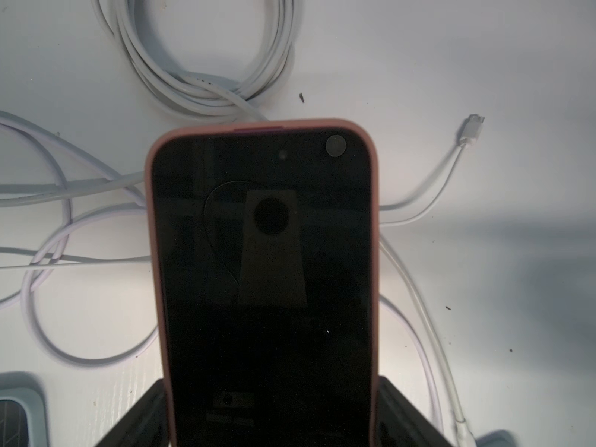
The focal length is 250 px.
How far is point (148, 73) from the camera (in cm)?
16.6
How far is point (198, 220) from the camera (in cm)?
7.4
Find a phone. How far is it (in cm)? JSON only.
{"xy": [297, 284], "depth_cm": 7.4}
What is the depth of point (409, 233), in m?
0.18
